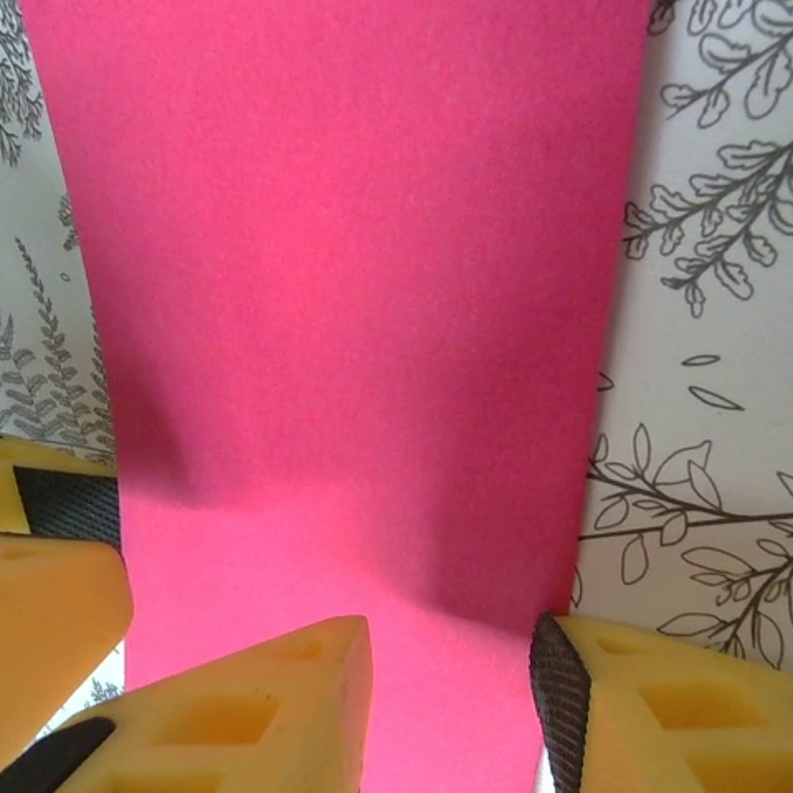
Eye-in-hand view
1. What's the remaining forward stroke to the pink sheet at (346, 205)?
0.020 m more.
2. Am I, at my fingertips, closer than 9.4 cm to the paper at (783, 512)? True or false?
true
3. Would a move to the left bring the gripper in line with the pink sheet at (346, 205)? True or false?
true
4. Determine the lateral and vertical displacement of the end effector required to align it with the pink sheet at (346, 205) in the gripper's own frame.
Move 0.016 m left and 0.058 m up.
